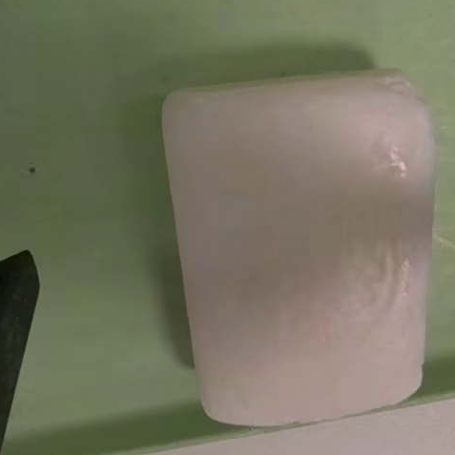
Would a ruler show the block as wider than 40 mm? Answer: yes
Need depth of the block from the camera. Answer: 142 mm
